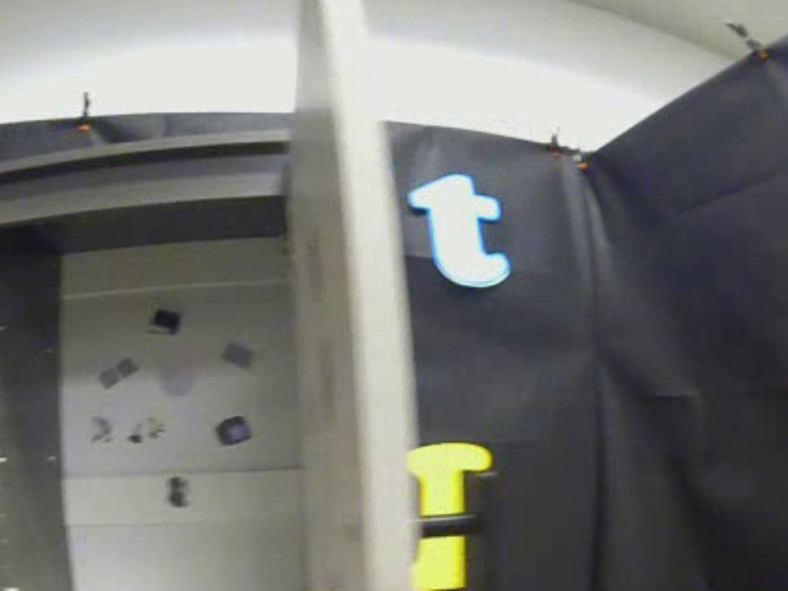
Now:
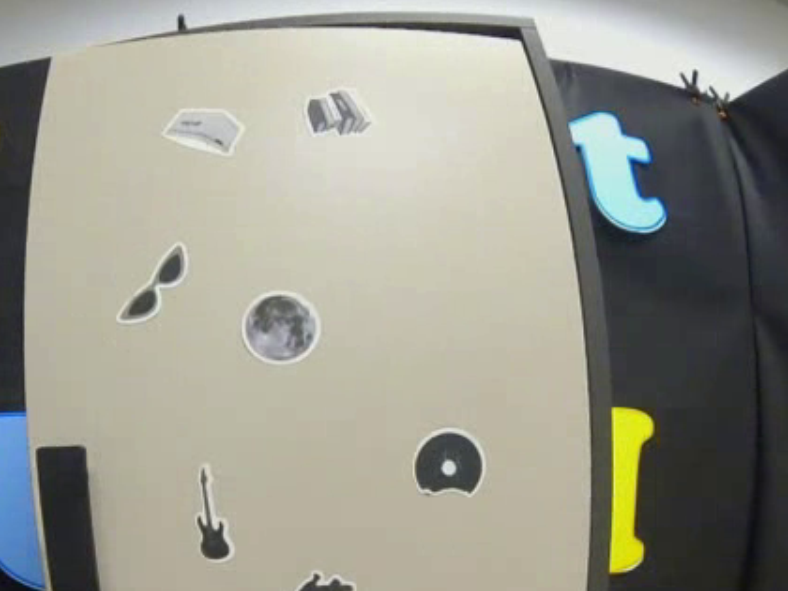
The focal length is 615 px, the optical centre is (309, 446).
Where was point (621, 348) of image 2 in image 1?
[457, 390]
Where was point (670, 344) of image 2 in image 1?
[511, 384]
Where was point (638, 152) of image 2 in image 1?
[488, 210]
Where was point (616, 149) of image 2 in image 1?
[464, 209]
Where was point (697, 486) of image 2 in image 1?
[538, 512]
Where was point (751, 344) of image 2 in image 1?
[586, 382]
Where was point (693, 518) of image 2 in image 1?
[536, 540]
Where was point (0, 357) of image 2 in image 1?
out of view
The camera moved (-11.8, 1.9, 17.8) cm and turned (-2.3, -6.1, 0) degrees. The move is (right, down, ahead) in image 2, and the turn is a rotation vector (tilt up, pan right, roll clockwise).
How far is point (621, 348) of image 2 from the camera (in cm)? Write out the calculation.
Same point in image 1: (457, 390)
Lens distortion: too large to triangulate
Depth ≈ 90.0 cm
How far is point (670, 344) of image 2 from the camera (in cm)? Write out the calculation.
Same point in image 1: (511, 384)
Lens distortion: too large to triangulate
Depth ≈ 89.1 cm
